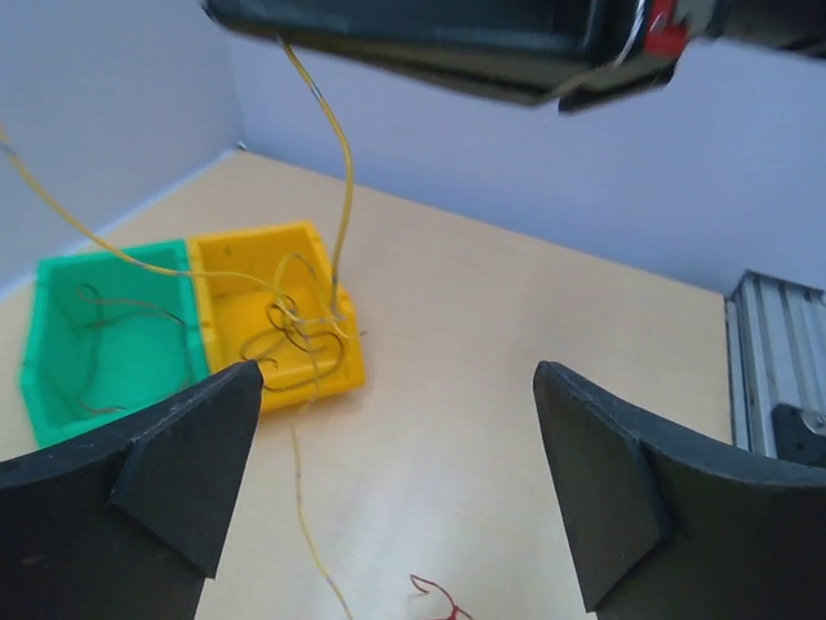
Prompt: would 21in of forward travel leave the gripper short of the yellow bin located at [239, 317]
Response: nope

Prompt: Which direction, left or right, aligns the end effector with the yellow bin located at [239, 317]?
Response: Easy: left.

